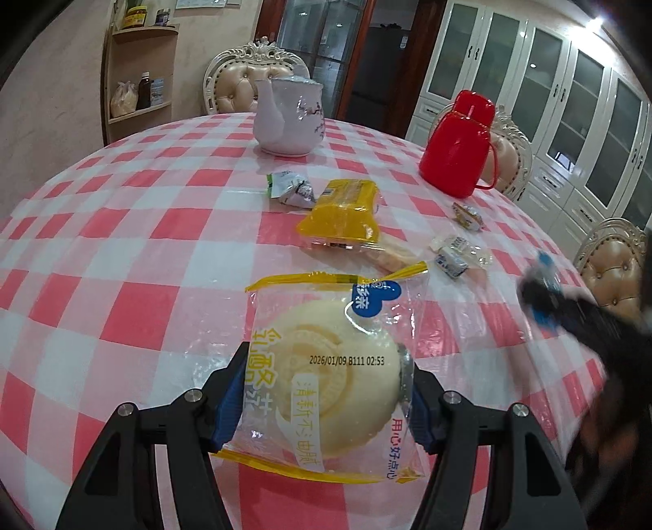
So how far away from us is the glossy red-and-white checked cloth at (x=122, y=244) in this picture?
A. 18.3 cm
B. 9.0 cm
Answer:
A
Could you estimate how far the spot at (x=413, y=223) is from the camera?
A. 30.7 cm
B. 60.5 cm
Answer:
A
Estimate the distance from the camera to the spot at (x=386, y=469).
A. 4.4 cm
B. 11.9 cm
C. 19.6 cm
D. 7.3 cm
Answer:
D
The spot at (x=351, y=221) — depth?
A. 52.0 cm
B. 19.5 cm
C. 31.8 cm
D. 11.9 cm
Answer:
B
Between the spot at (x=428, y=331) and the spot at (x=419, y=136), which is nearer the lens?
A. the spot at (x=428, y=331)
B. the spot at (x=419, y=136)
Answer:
A
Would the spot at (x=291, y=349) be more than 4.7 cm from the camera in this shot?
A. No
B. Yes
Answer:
B
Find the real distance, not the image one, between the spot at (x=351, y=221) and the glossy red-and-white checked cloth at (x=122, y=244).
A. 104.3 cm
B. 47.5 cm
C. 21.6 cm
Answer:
C
